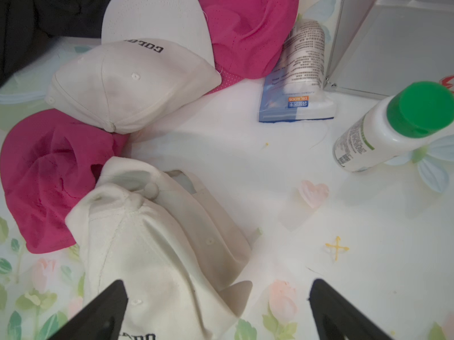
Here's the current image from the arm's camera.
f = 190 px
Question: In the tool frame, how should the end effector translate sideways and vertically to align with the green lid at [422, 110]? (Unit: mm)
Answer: Right 159 mm, then up 66 mm

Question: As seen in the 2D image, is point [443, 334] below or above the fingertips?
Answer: Below

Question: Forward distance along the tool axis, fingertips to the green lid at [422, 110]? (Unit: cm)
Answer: 9.4 cm

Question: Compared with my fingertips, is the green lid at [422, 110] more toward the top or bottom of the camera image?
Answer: Top

